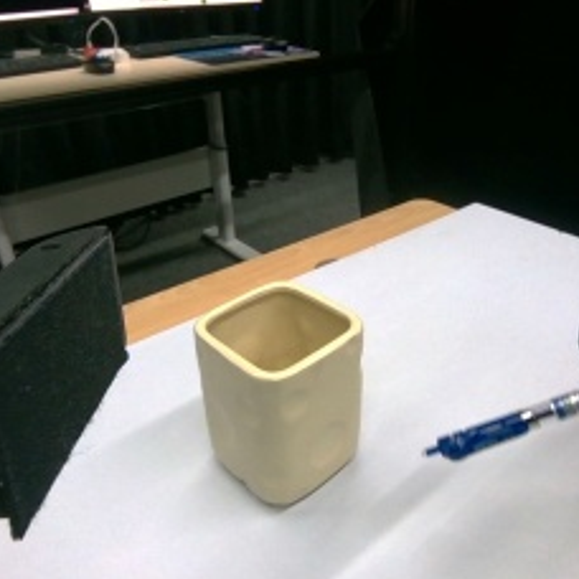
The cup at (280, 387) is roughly 0.095 m across.
